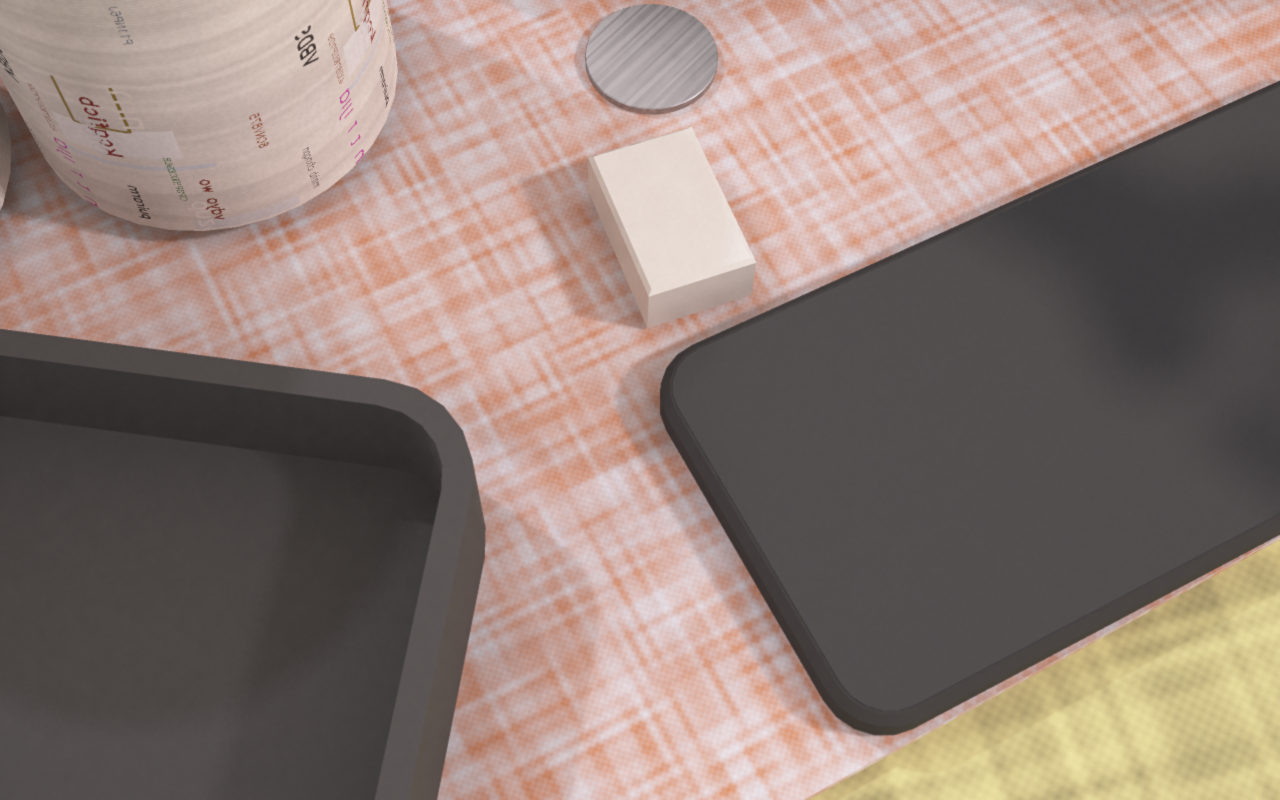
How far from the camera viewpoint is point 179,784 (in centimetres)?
23.2

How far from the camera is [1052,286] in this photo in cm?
26.8

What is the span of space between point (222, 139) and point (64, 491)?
0.205ft

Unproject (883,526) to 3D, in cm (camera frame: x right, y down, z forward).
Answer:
(3.8, 2.0, 24.7)

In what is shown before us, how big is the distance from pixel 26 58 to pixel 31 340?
43 mm

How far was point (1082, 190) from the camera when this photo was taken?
0.908 feet

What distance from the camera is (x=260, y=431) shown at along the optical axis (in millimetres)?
250

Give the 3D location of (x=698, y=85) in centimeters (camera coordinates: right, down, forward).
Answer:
(1.1, -5.9, 29.4)

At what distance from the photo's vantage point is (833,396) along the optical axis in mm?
257

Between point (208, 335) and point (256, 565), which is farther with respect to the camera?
point (208, 335)

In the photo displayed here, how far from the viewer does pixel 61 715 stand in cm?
23.7

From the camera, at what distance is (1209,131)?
0.928 feet

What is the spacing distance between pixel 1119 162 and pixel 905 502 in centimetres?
7.9

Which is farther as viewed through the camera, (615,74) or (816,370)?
(615,74)

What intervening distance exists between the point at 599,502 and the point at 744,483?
25 millimetres

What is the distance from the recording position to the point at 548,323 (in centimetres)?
27.2

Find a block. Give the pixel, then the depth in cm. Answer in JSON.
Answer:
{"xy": [670, 227], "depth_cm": 26.7}

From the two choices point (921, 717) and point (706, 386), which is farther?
point (706, 386)
